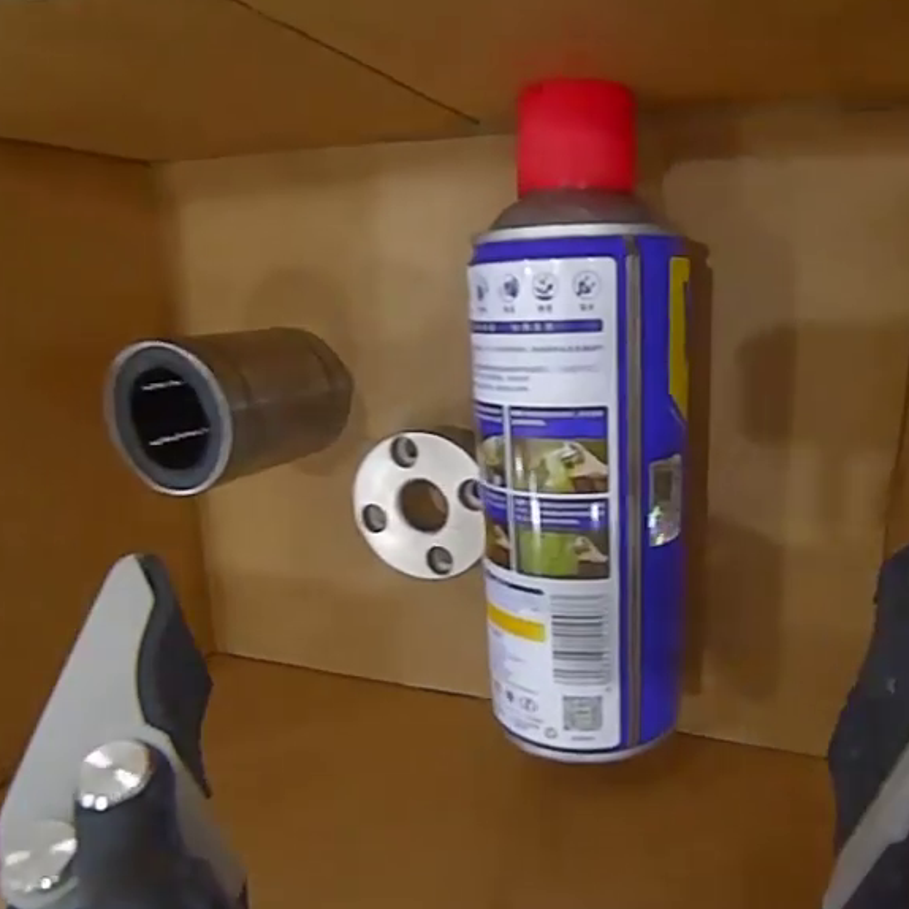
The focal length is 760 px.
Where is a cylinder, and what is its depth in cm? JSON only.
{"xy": [222, 412], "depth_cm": 23.1}
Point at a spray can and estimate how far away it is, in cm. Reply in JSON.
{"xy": [578, 456], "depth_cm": 20.3}
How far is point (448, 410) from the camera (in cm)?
28.1
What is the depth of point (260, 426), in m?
0.247
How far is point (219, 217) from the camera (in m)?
0.287
